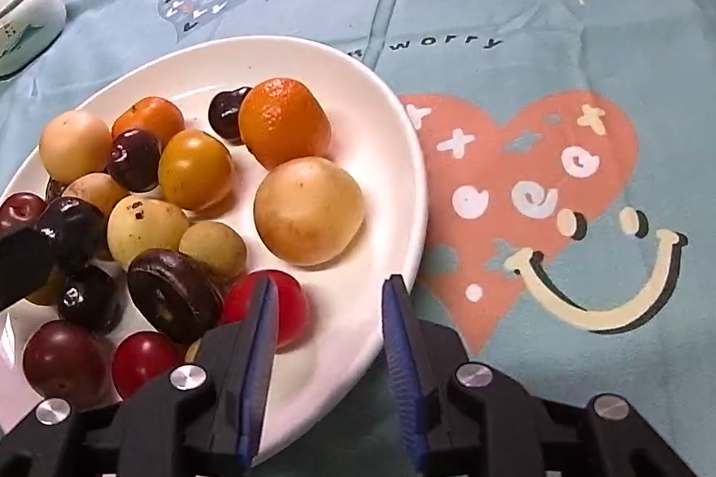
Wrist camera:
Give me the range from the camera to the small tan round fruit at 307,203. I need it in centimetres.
17.8 centimetres
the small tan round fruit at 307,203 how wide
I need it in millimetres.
44 millimetres
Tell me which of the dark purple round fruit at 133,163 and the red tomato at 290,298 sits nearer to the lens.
the red tomato
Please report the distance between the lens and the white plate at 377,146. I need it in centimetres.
20.9 centimetres
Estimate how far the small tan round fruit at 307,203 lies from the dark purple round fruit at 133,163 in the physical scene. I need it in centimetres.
9.5 centimetres
